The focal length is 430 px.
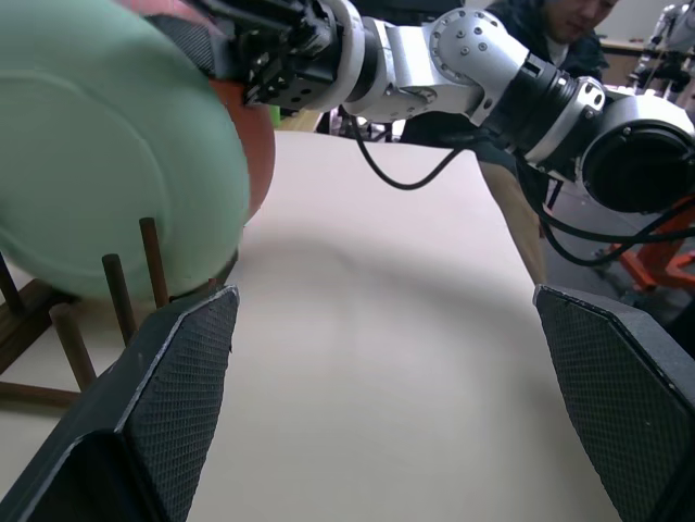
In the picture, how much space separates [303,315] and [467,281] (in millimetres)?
150

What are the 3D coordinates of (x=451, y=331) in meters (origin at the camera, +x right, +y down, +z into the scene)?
(0.076, 0.050, 0.318)

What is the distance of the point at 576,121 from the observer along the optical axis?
0.282m

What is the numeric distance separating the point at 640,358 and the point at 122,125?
23.2 cm

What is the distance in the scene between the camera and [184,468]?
70 mm

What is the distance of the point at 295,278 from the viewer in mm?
357

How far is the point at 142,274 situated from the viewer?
0.263m

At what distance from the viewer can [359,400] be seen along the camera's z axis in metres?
0.256

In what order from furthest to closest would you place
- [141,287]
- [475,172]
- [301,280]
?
[475,172] → [301,280] → [141,287]

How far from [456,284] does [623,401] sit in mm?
304

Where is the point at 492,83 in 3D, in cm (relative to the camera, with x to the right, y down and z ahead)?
(9.6, -12.1, 28.5)

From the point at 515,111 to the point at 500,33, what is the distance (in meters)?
0.052

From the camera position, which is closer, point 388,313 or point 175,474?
point 175,474

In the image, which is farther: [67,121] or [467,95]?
[467,95]

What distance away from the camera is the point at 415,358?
0.954 ft

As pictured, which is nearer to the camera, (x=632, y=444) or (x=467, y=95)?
(x=632, y=444)

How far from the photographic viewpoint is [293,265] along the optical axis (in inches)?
14.73

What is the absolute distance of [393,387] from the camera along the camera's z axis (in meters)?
0.268

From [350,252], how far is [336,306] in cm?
8.1

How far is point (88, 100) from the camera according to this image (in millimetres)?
204

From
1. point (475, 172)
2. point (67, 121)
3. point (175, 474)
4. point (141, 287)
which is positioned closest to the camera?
point (175, 474)

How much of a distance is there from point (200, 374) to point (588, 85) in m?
0.306

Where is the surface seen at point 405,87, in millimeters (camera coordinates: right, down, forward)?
(38, -117, 282)
